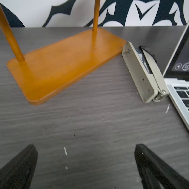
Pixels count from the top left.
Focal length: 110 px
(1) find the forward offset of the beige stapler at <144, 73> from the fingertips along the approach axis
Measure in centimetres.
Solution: 12.3 cm ahead.
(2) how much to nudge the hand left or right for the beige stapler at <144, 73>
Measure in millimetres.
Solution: 110 mm right.
